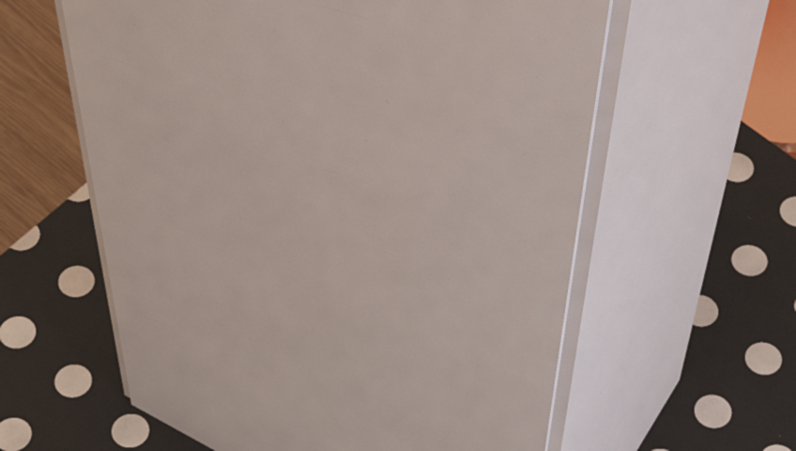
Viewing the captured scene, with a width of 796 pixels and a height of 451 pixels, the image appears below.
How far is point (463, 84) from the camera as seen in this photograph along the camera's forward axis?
106.7cm

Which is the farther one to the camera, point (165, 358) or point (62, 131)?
point (62, 131)

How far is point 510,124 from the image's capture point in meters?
1.071

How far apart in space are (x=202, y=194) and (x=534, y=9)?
13.53 inches

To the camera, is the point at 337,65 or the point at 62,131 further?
the point at 62,131

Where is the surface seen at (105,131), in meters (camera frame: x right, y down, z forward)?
(-0.158, -0.051, 1.292)

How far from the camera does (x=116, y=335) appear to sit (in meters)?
1.511

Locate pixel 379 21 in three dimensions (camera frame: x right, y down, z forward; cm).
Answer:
(-0.8, -9.1, 106.4)

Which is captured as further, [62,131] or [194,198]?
[62,131]

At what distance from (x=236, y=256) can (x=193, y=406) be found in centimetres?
22.4

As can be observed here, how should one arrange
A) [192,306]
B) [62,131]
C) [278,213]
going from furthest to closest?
1. [62,131]
2. [192,306]
3. [278,213]

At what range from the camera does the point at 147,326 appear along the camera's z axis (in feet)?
4.803

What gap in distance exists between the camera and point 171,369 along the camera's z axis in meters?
1.496

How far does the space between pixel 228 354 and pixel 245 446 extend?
11.5 centimetres

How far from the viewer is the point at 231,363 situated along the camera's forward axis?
4.719ft

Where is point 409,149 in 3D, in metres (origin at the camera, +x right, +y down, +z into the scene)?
(0.006, -0.036, 1.135)

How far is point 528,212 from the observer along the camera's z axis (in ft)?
3.677

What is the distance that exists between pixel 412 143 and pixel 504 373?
0.181 metres

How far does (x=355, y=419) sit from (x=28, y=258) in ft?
1.106

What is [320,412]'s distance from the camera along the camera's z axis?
142.3 cm

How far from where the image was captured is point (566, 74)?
1018 mm

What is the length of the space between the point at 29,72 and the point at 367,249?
157.0cm

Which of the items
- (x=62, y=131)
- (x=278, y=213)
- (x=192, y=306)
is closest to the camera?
(x=278, y=213)
